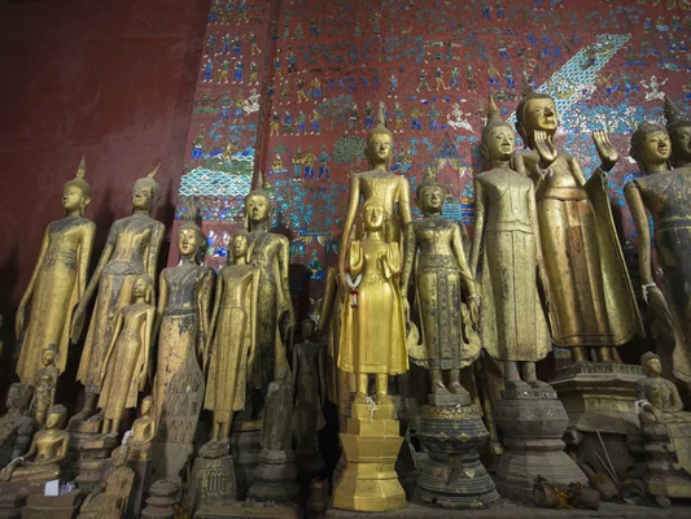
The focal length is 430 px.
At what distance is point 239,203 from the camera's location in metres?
5.27

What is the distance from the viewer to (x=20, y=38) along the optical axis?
23.3 ft

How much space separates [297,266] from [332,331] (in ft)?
5.81

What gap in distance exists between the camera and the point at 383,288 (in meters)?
3.24

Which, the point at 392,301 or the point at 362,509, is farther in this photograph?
the point at 392,301

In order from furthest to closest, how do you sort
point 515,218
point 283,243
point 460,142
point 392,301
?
point 460,142, point 283,243, point 515,218, point 392,301

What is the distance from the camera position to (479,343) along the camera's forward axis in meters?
3.65

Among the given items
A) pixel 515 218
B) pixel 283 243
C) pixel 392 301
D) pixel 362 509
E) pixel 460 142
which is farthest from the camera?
pixel 460 142

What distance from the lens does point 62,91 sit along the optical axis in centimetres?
675

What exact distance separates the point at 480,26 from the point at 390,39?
4.42ft

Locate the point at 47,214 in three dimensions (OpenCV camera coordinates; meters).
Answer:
(-4.20, -0.63, 6.14)

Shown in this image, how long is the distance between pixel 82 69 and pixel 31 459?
5820 millimetres

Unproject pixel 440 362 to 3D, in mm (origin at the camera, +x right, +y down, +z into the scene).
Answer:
(766, 833, 3492)

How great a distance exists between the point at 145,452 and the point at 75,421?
3.22 feet

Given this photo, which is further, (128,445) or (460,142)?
(460,142)

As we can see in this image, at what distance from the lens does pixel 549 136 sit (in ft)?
14.9

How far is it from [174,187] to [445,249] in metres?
4.02

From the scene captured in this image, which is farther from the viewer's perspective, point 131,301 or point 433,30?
point 433,30

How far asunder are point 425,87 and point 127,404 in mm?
5425

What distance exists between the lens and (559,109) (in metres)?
5.87

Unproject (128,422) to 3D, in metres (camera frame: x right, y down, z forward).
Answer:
(-2.40, 1.81, 4.84)

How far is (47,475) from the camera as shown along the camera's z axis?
355 centimetres

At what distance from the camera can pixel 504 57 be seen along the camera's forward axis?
6237 millimetres
